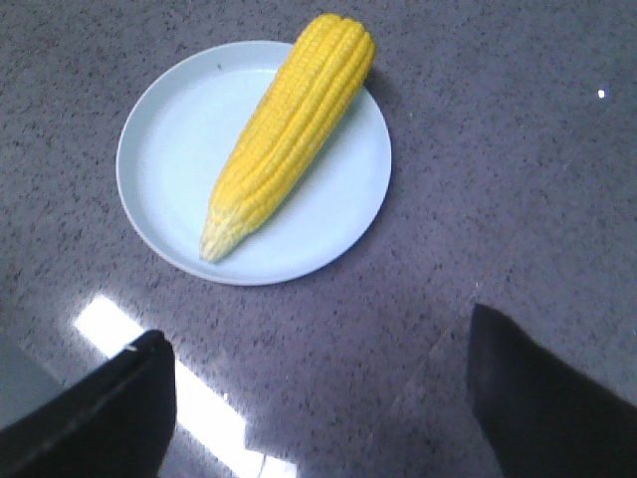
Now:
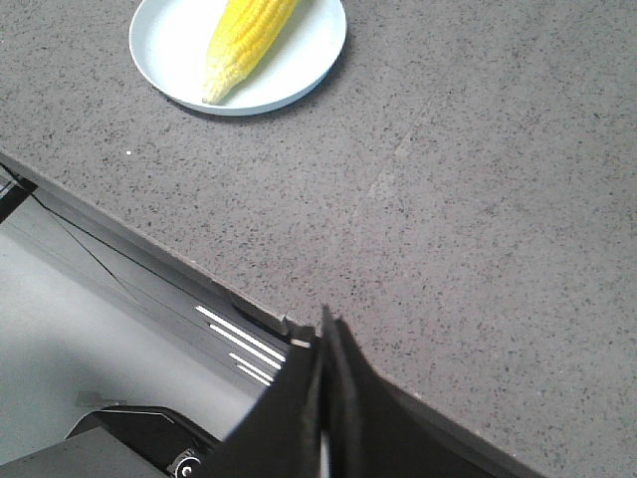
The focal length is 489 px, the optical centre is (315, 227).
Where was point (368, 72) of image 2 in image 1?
[411, 227]
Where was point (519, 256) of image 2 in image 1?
out of view
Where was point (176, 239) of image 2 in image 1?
hidden
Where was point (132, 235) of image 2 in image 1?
hidden
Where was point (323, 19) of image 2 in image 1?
[364, 142]
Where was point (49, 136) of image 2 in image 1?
[16, 277]
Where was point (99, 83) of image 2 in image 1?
[78, 204]
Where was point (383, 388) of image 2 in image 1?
on the gripper
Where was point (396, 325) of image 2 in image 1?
out of view
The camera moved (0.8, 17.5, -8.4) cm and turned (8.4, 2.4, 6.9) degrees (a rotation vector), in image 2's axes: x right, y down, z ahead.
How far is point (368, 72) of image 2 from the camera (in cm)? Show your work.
Match in image 1: (411, 227)
Lens distortion: small
With the camera's turn undone = (411, 227) rotated by (-8.4, -2.4, -6.9) degrees = (394, 288)
Disparity in y = 288 − 72 = 216 px
Pixels from centre = 288 − 227 = 61 px
Depth = (focal length × move down − pixels from centre × move ahead) ÷ disparity = (489 × 17.5 − 61 × (-8.4)) ÷ 216 = (8557.5 − (-512.4)) ÷ 216 = 9069.9 ÷ 216 = 42.0 cm
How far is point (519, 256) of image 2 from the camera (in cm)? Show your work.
Match in image 1: out of view, so can't triangulate
Depth ≈ 34.2 cm
